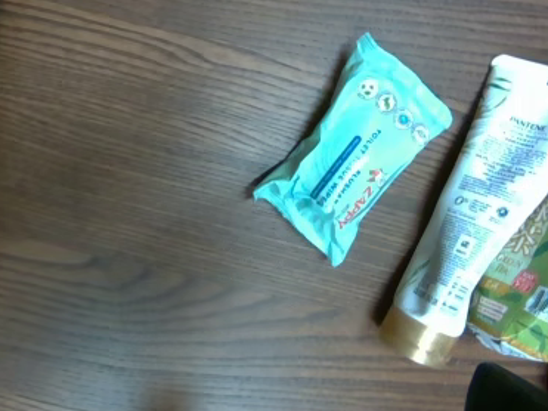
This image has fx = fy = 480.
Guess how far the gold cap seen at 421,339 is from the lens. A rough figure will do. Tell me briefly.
I'd say 13 in.
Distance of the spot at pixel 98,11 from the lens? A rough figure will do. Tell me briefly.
The spot at pixel 98,11 sits about 12 in away.
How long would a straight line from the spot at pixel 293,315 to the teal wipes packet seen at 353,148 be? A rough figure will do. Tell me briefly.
Around 5 in.
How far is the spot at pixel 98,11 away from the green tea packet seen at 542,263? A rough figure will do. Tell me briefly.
Around 13 in, point to point.
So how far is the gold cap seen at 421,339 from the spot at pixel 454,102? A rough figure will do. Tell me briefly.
I get 6 in.
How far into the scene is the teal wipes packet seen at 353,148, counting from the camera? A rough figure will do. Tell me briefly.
Roughly 12 in.
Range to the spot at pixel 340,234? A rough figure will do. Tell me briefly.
13 in from the camera.
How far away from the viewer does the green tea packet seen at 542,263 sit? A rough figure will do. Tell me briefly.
The green tea packet seen at 542,263 sits about 13 in away.
